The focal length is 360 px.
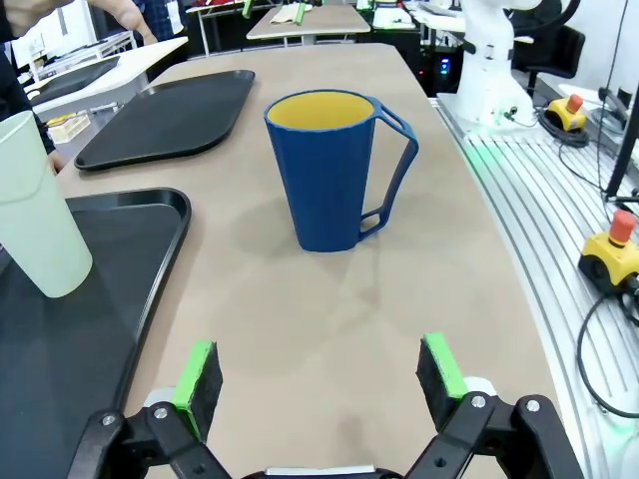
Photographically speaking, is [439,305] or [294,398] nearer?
[294,398]

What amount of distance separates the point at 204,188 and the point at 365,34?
1.611 metres

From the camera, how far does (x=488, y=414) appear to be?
0.281ft

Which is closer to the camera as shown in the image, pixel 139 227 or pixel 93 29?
pixel 139 227

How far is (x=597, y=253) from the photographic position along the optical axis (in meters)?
0.401

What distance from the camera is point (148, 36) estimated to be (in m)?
1.720

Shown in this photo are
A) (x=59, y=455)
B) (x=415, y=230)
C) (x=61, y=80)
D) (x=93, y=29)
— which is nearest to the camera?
(x=59, y=455)

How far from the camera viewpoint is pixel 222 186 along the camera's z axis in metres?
0.385

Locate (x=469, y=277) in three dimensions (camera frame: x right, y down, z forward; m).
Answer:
(0.120, 0.025, 0.271)

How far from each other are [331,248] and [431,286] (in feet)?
0.284

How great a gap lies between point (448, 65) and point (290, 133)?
271.1 cm

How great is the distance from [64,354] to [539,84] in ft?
11.053

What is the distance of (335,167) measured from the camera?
233mm

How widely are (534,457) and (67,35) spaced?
5.828 meters

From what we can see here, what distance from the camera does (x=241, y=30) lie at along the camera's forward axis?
395.3 centimetres

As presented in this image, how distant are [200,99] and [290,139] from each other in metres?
0.470

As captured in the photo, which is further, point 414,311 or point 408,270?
point 408,270

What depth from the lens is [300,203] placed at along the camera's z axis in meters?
0.266

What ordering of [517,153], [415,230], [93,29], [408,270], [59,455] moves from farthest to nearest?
1. [93,29]
2. [517,153]
3. [415,230]
4. [408,270]
5. [59,455]

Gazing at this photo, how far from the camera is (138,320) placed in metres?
0.256

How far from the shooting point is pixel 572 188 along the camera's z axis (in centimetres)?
57.8

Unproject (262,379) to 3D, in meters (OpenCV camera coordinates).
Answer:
(-0.037, 0.086, 0.222)

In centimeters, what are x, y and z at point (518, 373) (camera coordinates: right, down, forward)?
(13.4, 8.6, 20.8)
